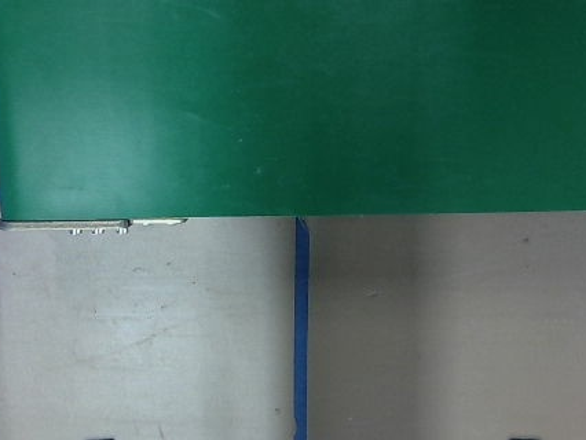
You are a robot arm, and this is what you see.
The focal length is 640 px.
Operator: Find the distance between the surface at (99, 90) and the camera.
A) 30 inches
B) 3 inches
C) 15 inches
D) 7 inches
Robot: C
Operator: Of the two, the surface at (129, 129) and the surface at (268, 311), which one is farther back?
A) the surface at (129, 129)
B) the surface at (268, 311)
Robot: B
Operator: How far apart are the surface at (129, 129) and the surface at (99, 90) in real space, point to point? No need to be exact.
Robot: 1 inch
